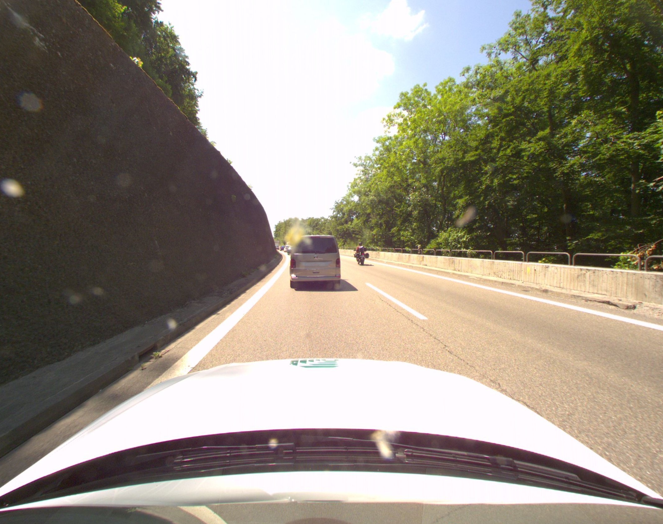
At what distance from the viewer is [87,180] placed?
4.80m

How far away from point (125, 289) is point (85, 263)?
895mm

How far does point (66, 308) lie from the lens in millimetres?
3841

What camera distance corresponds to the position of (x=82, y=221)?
178 inches

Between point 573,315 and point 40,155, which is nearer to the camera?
point 40,155

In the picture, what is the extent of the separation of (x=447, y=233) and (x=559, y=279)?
17726mm

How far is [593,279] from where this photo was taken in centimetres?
918

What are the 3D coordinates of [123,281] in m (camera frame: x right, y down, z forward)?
(-3.66, 0.34, 5.09)

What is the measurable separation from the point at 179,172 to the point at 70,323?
653cm

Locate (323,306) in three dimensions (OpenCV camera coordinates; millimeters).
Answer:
(-236, 1099, 7795)

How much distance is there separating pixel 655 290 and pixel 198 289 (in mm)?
11225

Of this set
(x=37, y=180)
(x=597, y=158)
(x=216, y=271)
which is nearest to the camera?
(x=37, y=180)

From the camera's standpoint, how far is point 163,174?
7.85m

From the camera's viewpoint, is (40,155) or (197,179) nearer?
(40,155)

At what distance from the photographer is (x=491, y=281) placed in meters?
12.7

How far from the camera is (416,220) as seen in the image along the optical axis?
3740 cm

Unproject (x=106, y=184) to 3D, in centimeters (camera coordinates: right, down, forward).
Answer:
(-424, -143, 533)

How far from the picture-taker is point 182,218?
8448mm

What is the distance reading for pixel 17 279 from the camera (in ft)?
10.6

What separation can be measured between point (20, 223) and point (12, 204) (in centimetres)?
24

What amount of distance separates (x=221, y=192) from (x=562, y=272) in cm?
1363

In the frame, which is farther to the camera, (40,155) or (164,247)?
(164,247)

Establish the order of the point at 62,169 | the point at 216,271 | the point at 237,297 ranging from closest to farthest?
1. the point at 62,169
2. the point at 237,297
3. the point at 216,271
